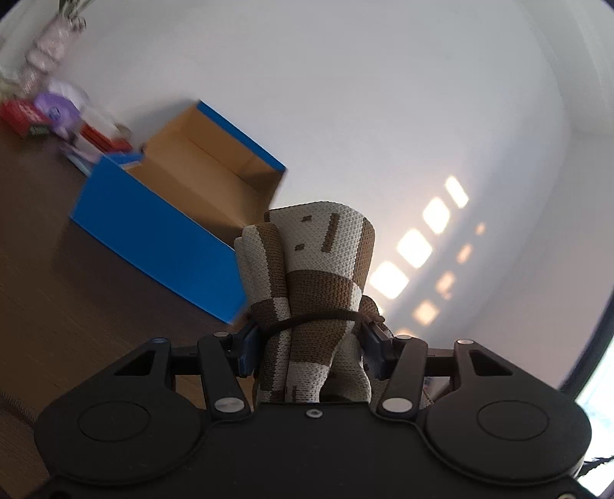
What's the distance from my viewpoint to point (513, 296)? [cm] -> Looks like 106.6 centimetres.
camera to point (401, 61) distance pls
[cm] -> Maybe 67.8 centimetres.
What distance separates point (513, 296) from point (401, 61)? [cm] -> It's about 107.8 centimetres.
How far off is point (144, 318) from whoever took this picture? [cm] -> Somewhere near 27.5 centimetres.
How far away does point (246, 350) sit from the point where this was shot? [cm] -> The camera is 9.9 centimetres from point (246, 350).
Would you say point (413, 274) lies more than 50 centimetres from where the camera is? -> yes
